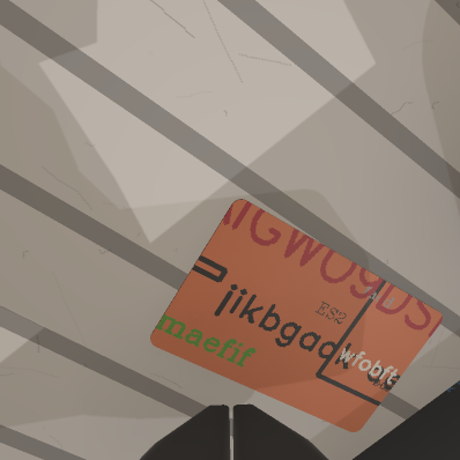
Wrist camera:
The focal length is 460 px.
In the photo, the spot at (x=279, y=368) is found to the right of the gripper.
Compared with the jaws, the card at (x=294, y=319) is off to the right.
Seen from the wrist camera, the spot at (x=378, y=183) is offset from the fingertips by 0.045 m right.
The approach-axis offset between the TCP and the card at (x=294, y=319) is 0.013 m.
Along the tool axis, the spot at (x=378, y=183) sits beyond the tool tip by 0.014 m.
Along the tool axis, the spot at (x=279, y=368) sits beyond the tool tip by 0.013 m.
